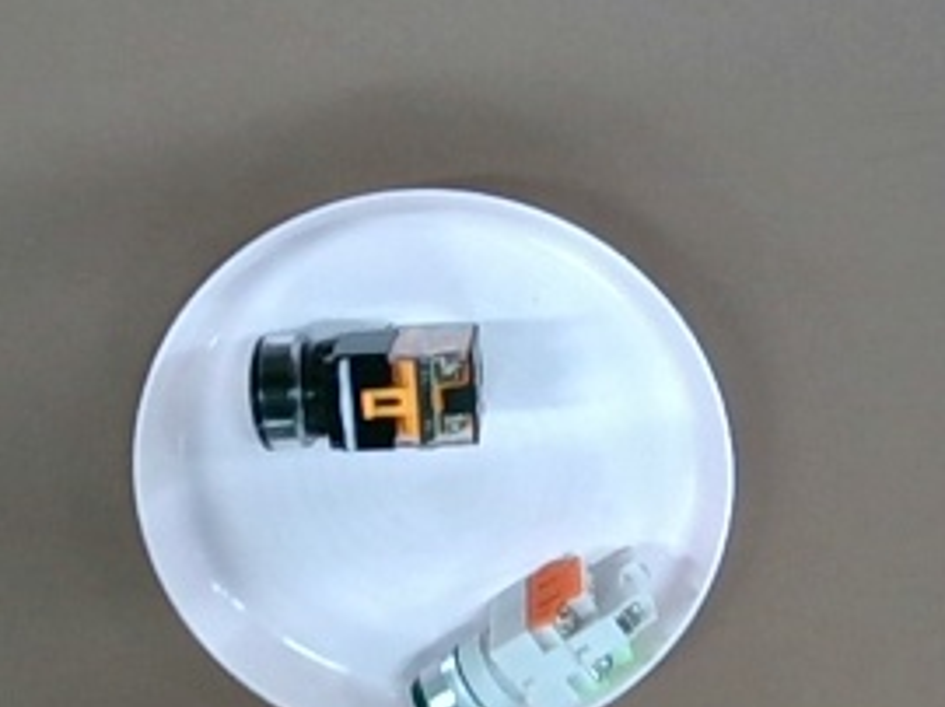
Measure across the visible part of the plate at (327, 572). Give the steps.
Physical size ≈ 18.5 cm
Edges: (134, 470), (733, 470)
Size in the image = 733 - 134 = 599 px
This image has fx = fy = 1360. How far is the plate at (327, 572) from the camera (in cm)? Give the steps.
Distance from the camera = focal length * physical size / size in the image = 1360 * 18.5 / 599 = 42.0 cm
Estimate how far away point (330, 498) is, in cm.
43.4
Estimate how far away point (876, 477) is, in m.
0.432
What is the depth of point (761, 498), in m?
0.435
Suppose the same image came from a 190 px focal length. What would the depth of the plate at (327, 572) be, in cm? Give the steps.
Distance from the camera = focal length * physical size / size in the image = 190 * 18.5 / 599 = 5.9 cm
